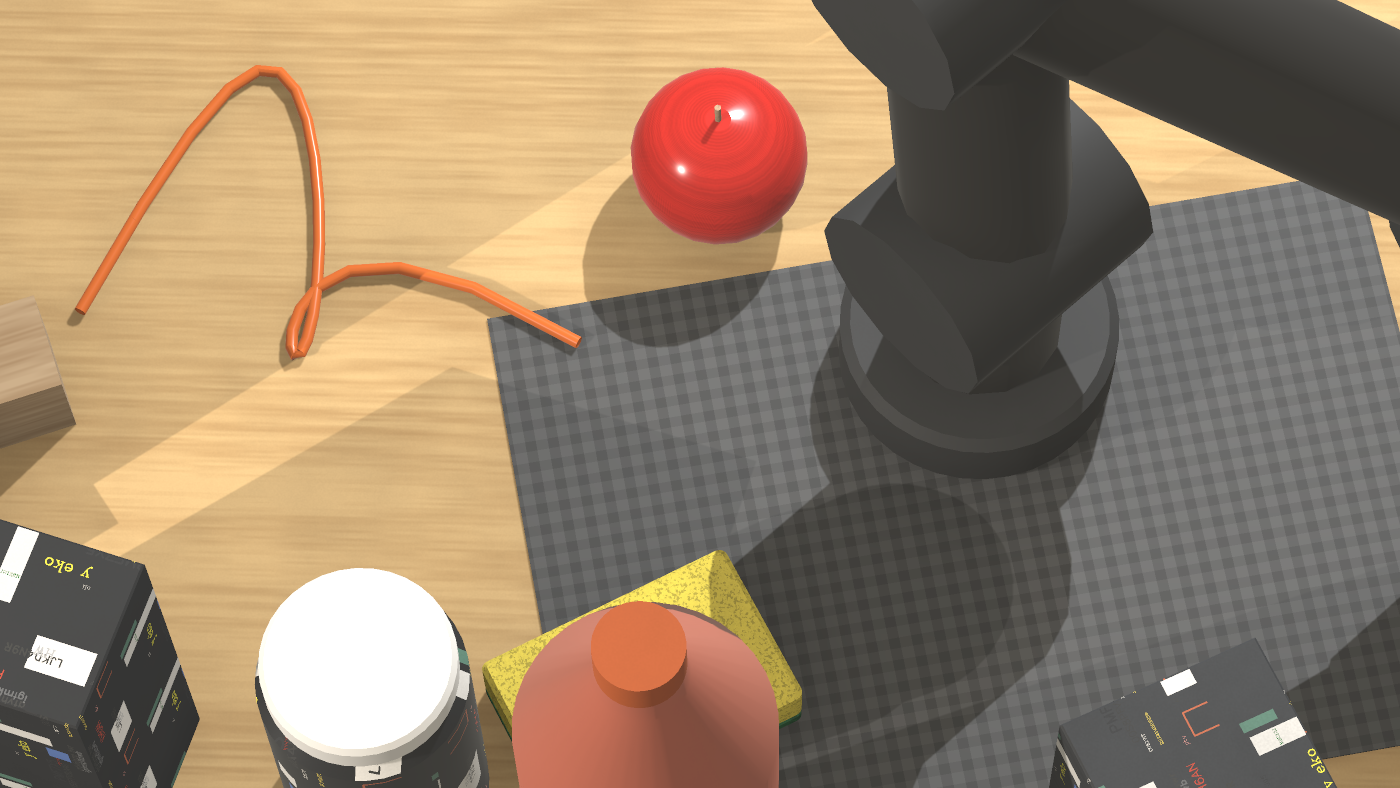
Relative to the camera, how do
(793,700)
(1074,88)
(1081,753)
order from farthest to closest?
(1074,88)
(793,700)
(1081,753)

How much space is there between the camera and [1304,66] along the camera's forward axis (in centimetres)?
156.3

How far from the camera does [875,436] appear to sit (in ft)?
5.868

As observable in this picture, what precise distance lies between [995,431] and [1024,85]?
0.755ft

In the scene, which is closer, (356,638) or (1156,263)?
(356,638)

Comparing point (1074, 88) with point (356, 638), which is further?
point (1074, 88)

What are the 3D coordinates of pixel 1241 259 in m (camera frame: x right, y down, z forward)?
(0.215, -0.054, 1.821)

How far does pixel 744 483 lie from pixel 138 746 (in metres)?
0.268

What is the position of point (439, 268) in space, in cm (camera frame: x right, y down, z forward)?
(-10.4, -5.0, 182.6)

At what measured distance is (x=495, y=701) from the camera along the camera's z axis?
5.692 ft

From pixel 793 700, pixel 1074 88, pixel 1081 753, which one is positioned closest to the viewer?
pixel 1081 753

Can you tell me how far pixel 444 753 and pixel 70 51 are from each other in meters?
0.396

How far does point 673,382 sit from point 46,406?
0.245 m

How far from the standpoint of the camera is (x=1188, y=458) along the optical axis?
1788 mm

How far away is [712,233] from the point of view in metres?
1.793

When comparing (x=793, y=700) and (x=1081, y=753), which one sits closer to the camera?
(x=1081, y=753)

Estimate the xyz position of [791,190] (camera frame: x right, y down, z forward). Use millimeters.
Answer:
(36, -80, 1793)

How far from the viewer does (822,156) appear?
184.3cm

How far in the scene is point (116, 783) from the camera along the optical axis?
165.4 centimetres

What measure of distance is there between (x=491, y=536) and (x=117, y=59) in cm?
26.1

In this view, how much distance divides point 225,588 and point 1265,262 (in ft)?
1.413

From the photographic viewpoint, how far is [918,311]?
1.677 meters

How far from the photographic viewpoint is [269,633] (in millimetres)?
1612
